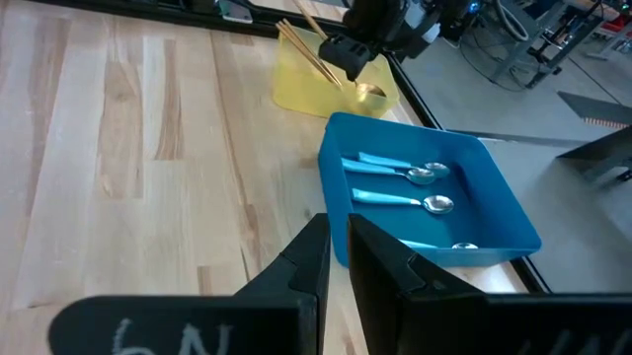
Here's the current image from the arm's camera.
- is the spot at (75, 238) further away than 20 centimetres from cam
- Yes
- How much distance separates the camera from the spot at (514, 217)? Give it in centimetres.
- 42.0 centimetres
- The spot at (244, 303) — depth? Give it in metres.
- 0.035 metres
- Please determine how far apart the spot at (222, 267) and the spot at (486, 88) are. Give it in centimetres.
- 310.8 centimetres
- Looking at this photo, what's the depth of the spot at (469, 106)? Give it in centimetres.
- 252.3 centimetres
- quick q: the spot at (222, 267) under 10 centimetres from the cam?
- No
